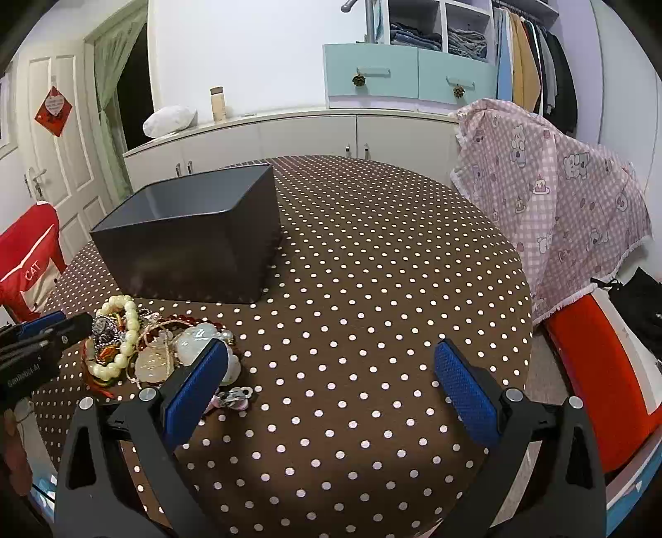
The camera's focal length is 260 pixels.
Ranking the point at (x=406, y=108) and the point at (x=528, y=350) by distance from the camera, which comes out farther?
point at (x=406, y=108)
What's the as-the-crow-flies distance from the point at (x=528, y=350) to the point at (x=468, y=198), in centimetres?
95.3
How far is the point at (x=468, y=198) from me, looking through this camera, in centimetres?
89.7
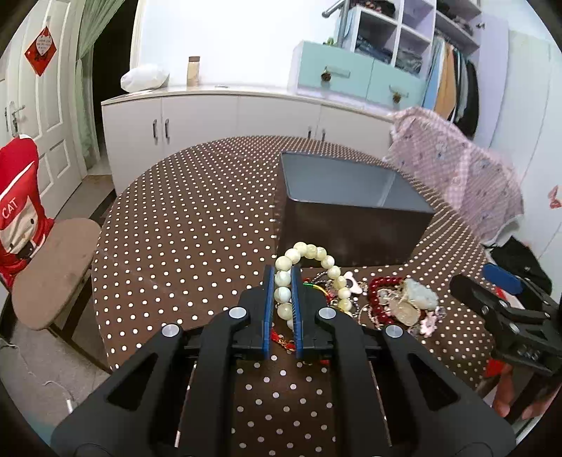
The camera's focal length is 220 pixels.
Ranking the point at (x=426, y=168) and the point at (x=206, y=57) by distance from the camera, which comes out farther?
point at (x=206, y=57)
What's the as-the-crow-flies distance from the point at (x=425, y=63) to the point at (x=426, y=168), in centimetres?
69.2
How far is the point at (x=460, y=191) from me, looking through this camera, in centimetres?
61.1
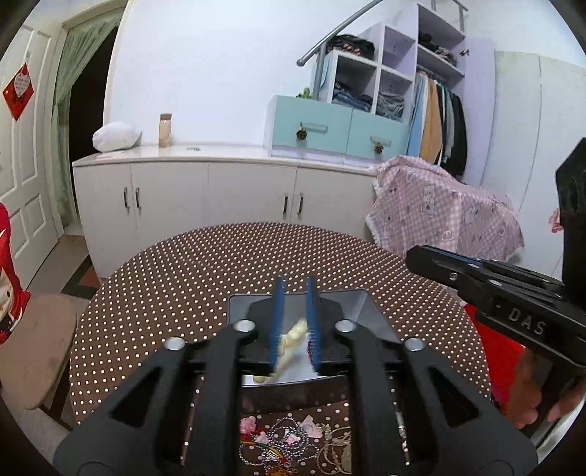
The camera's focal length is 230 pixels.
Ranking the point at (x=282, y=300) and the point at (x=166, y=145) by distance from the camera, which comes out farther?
point at (x=166, y=145)
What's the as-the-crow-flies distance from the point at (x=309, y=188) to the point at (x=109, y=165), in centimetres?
93.4
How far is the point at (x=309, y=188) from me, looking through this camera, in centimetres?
99.3
